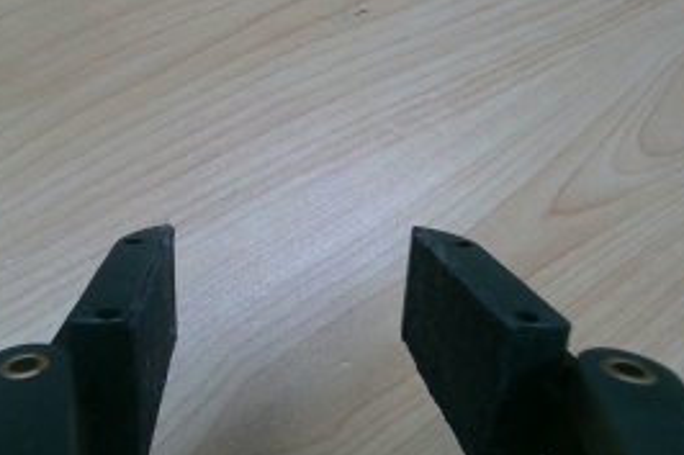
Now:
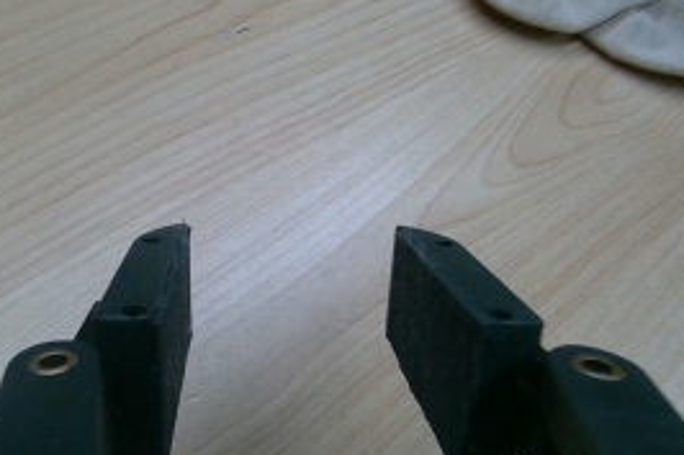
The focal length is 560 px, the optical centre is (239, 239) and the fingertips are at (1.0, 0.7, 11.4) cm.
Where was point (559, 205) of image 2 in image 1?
out of view
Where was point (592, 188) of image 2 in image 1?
out of view
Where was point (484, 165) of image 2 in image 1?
[615, 153]
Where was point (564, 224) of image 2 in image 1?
out of view
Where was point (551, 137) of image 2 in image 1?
[681, 128]
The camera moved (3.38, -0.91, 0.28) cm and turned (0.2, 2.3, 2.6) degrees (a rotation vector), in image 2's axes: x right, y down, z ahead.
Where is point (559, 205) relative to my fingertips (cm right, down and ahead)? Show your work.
In image 1: out of view, so can't triangulate
Depth ≈ 17.8 cm
Right of the camera = (x − centre x) × depth / focal length = (559 − 239) × 17.8 / 560 = 10.2 cm
Down from the camera = (y − centre y) × depth / focal length = (205 − 239) × 17.8 / 560 = -1.1 cm
From the fingertips = (right, down, depth) − fingertips = (10.2, -1.1, 17.8) − (1.0, 0.7, 11.4) = (9.2, -1.8, 6.4) cm
Is that point where the fingertips would close? no
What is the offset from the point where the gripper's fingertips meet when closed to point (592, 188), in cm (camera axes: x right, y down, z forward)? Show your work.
In image 1: out of view, so can't triangulate
Depth ≈ 18.3 cm
Right of the camera = (x − centre x) × depth / focal length = (592 − 239) × 18.3 / 560 = 11.5 cm
Down from the camera = (y − centre y) × depth / focal length = (188 − 239) × 18.3 / 560 = -1.7 cm
From the fingertips = (right, down, depth) − fingertips = (11.5, -1.7, 18.3) − (1.0, 0.7, 11.4) = (10.5, -2.4, 6.9) cm
Is that point where the fingertips would close? no
